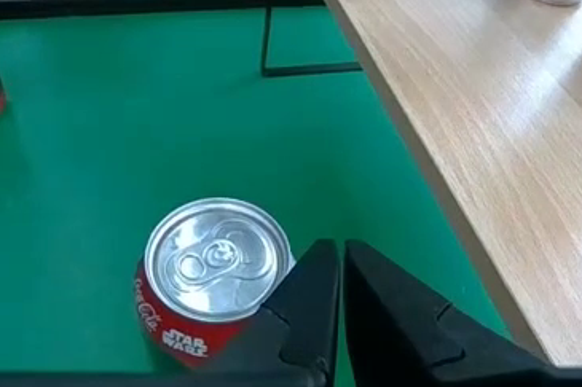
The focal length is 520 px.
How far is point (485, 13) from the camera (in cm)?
29.3
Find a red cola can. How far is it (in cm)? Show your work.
Position in the image: (216, 263)
Opposite edges: (151, 336), (257, 207)
Size in pixels = sqrt((257 - 151)^2 + (336 - 207)^2) = 167 px
Physical size: about 6.2 cm
Depth = focal length * physical size / size in pixels = 520 * 6.2 / 167 = 19.3 cm
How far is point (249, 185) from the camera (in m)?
0.38
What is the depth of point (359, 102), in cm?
45.2
